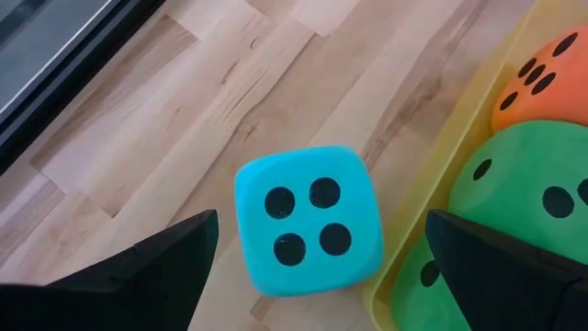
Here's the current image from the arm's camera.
**Question:** With the photo rotated by two full turns, is the orange-red die at [544, 95] to the left or right of the teal die at [309, 222]?
Options: left | right
**Answer:** right

**Question:** To drag the green die at [519, 192] away from the teal die at [309, 222], should I pull it leftward in the picture?
Options: yes | no
**Answer:** no

